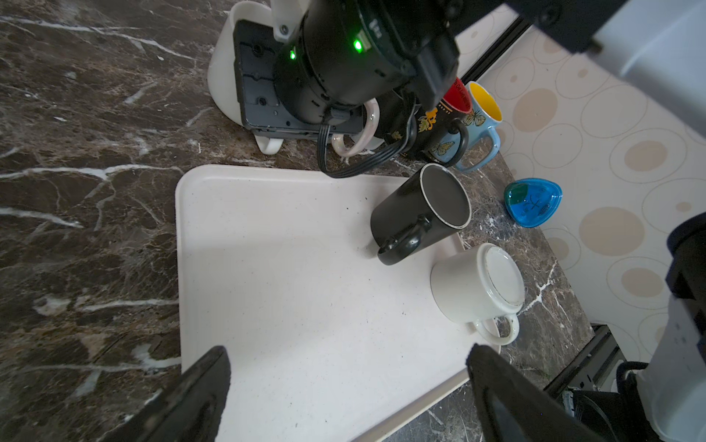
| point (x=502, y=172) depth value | 62.6 cm |
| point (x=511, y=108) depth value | 71.6 cm |
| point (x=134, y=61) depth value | 26.7 cm |
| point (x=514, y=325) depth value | 29.4 cm |
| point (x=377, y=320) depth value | 28.3 cm |
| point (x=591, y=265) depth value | 58.7 cm |
